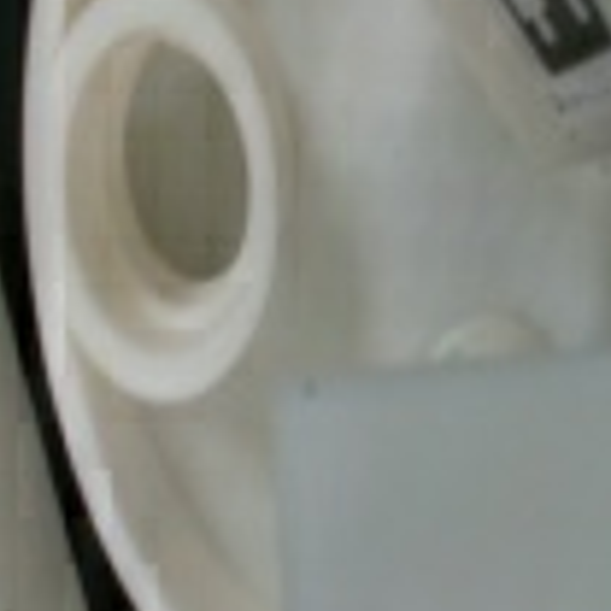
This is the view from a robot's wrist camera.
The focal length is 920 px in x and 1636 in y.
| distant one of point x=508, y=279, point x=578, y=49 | Point x=508, y=279. |
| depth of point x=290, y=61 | 155mm. |
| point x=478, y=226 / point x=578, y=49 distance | 50mm. |
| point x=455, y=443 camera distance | 72mm. |
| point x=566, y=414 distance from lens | 71mm. |
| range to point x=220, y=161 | 161mm. |
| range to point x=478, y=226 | 152mm. |
